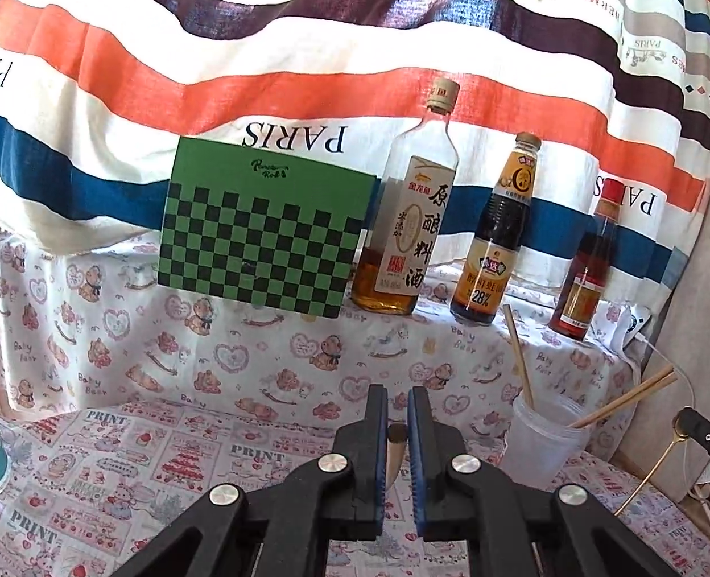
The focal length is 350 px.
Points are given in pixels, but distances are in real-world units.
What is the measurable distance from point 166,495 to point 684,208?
778mm

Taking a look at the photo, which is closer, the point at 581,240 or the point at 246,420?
the point at 246,420

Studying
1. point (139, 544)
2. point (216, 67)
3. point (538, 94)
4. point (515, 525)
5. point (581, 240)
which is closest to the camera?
point (515, 525)

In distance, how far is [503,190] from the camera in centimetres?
37.6

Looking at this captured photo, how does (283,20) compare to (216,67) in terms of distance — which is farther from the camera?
(216,67)

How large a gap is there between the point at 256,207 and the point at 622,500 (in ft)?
1.823

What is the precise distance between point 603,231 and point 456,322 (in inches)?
10.93

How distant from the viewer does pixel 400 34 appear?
1.119 feet

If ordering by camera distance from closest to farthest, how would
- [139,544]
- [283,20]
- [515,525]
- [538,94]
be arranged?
[515,525] → [139,544] → [283,20] → [538,94]

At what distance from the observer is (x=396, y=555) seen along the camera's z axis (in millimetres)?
223

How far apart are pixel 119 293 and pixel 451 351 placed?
0.363 meters

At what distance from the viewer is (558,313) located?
46.6 centimetres

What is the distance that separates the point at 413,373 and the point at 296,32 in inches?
15.21

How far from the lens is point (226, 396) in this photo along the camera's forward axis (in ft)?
1.127

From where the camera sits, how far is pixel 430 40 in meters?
0.325

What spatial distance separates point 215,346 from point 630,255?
1.839 feet

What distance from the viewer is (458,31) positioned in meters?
0.314

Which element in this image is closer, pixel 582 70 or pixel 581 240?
pixel 582 70

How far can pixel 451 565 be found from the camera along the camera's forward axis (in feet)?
0.707

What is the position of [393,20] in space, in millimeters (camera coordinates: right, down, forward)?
(37, -333, 337)

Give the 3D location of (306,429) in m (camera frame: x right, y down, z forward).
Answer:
(-0.057, 0.158, 0.370)

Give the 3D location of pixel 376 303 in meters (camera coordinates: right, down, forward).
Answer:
(0.023, 0.016, 0.363)

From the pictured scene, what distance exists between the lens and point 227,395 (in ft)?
1.125
